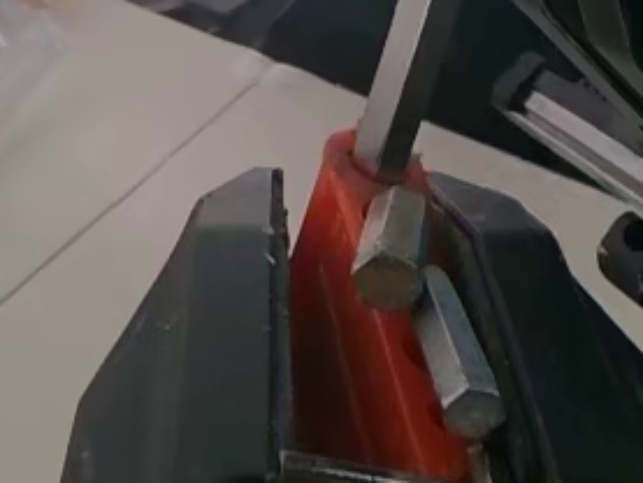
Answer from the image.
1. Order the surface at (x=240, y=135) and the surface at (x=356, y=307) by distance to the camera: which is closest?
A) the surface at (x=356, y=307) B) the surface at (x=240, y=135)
A)
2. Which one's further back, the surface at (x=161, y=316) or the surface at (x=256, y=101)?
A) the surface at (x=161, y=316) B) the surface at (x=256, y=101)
B)
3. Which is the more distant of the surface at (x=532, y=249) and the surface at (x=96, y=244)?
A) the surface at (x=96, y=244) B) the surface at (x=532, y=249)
A)
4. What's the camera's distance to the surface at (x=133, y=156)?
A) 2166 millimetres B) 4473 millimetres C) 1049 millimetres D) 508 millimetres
D)
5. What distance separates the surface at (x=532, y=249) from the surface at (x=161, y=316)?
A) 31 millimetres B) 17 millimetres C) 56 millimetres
A)
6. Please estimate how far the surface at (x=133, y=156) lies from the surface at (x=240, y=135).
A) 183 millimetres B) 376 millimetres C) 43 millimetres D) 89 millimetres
D)
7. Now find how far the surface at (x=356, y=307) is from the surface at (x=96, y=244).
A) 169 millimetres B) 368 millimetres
B)
